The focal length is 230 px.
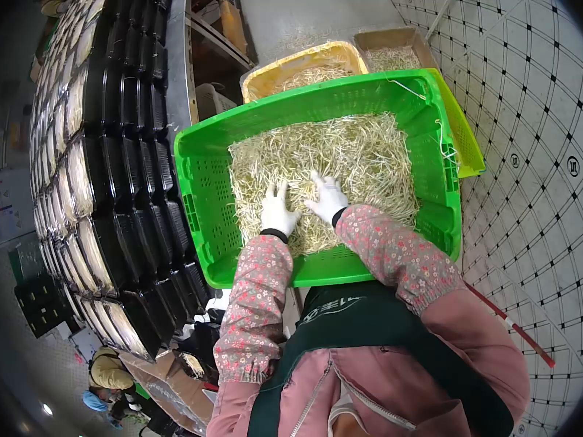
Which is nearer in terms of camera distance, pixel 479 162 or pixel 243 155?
pixel 243 155

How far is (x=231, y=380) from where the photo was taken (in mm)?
249

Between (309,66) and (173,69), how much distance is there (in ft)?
1.579

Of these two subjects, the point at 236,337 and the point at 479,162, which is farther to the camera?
the point at 479,162

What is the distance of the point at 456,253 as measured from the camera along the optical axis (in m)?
0.355

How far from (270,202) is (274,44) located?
50.25 inches

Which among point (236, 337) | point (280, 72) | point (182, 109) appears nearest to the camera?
point (236, 337)

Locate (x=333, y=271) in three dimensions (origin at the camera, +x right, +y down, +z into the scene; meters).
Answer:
(0.095, 0.119, 0.493)

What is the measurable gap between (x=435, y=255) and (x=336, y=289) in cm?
26.7

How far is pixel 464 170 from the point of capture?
73.9cm

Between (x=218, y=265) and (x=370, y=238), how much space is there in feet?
1.242

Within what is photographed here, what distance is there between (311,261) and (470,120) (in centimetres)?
101.5

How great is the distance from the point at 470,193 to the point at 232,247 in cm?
127.8

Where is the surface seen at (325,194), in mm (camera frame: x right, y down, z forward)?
(81, -57, 530)

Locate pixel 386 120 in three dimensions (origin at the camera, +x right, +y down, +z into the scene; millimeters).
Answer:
(275, -284, 566)

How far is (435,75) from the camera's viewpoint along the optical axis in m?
0.798

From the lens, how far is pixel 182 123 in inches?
21.47

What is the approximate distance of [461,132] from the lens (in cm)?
80.7

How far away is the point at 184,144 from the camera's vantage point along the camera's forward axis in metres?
0.478

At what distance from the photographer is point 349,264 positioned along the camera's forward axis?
504 millimetres

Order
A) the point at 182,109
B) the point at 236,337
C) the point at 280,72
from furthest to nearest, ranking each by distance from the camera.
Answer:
the point at 280,72 → the point at 182,109 → the point at 236,337

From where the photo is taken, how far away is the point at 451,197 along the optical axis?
0.341 meters
